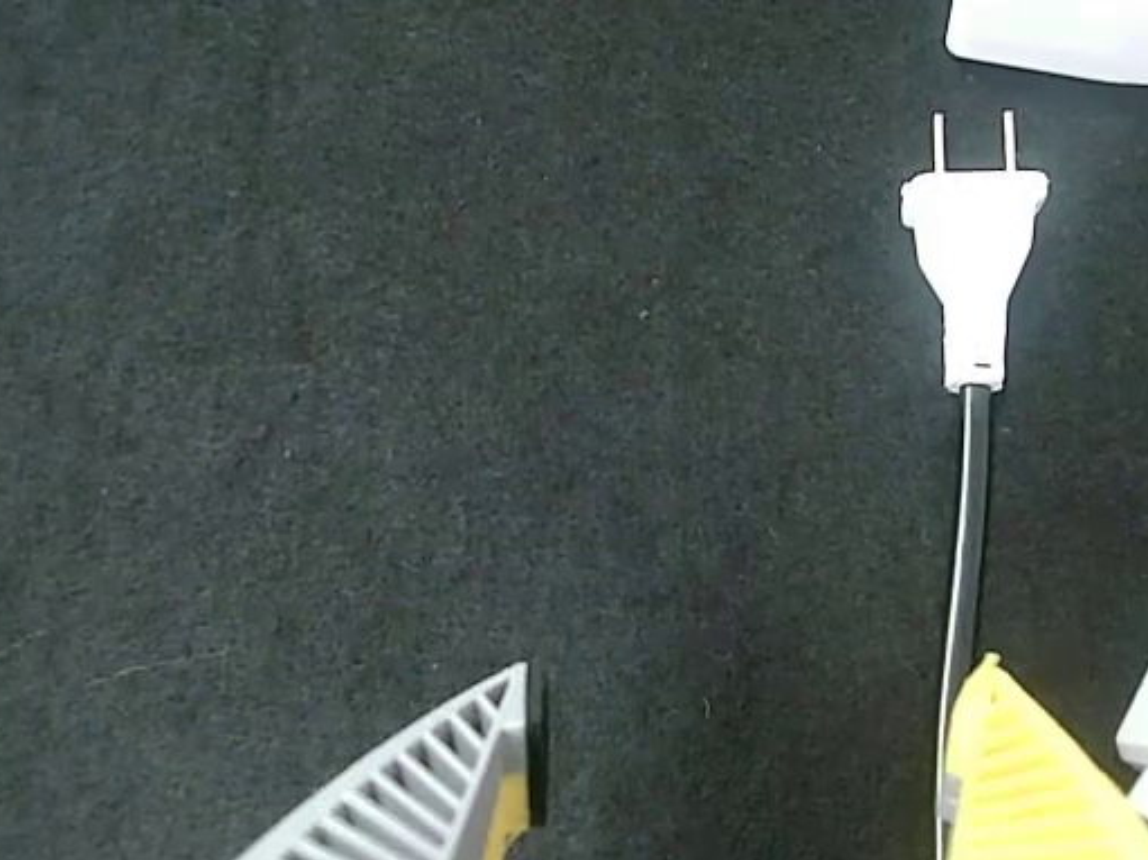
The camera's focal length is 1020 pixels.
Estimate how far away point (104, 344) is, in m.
0.196
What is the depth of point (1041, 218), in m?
0.191
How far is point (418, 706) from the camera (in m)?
0.171
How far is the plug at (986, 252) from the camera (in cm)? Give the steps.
True size ≈ 1.9 cm
Edge pixels: (916, 236), (1025, 262)
Size in pixels = √((1025 - 916)² + (262 - 236)²) = 112 px
Depth = focal length · true size / size in pixels = 1020 · 1.9 / 112 = 17.3 cm
